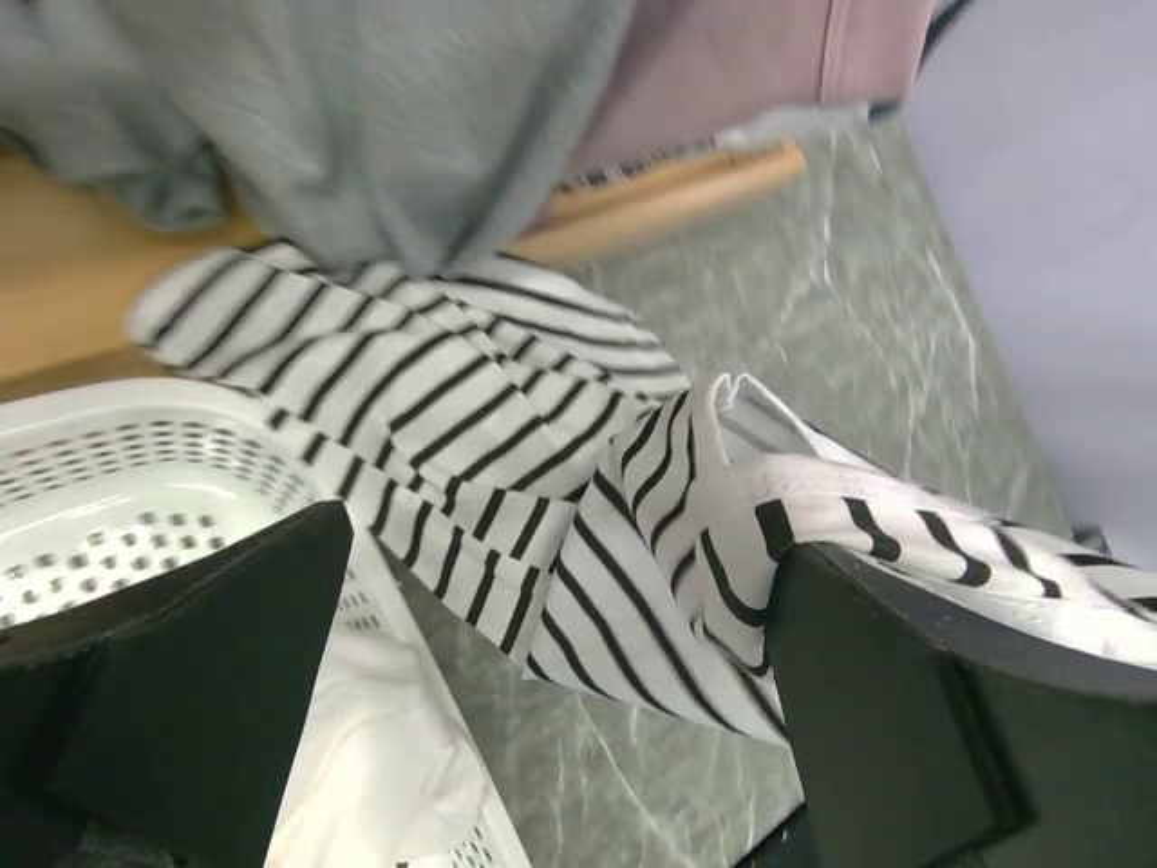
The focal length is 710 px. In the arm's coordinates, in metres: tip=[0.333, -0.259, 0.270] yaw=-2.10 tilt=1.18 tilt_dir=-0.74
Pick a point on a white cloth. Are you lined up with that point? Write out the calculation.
White cloth: at (387, 787)
Going straight down, the gripper lands at: (379, 568)
Error right in the picture ≈ 0.010 m
Error up in the picture ≈ -0.087 m
Picture right, in the arm's axes = (cos(yaw), sin(yaw)) = (cos(-2.10), sin(-2.10)) = (-0.505, -0.863)
Picture up, in the arm's axes = (-sin(yaw), cos(yaw)) = (0.863, -0.505)
Move = error right × picture right + error up × picture up = 0.010 × (-0.505, -0.863) + (-0.087) × (0.863, -0.505) = (-0.080, 0.035) m
Target = tip + move = (0.333, -0.259) + (-0.080, 0.035) = (0.253, -0.224) m
Length of the move = √((-0.080)² + 0.035²) = 0.087 m
Lined up (within 0.02 m)? 0.087 ≥ 0.02, so no
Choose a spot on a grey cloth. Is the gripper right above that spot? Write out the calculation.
Grey cloth: at (407, 131)
Going straight down, the gripper lands at: (379, 568)
Error right in the picture ≈ -0.020 m, after correcting for the viewing angle (in raw pixels, the point is right of the landing spot)
Error up in the picture ≈ 0.146 m
Picture right, in the arm's axes = (cos(yaw), sin(yaw)) = (cos(-2.10), sin(-2.10)) = (-0.505, -0.863)
Picture up, in the arm's axes = (-sin(yaw), cos(yaw)) = (0.863, -0.505)
Move = error right × picture right + error up × picture up = -0.020 × (-0.505, -0.863) + 0.146 × (0.863, -0.505) = (0.136, -0.056) m
Target = tip + move = (0.333, -0.259) + (0.136, -0.056) = (0.469, -0.315) m
Length of the move = √(0.136² + (-0.056)²) = 0.147 m
Lined up (within 0.02 m)? 0.147 ≥ 0.02, so no
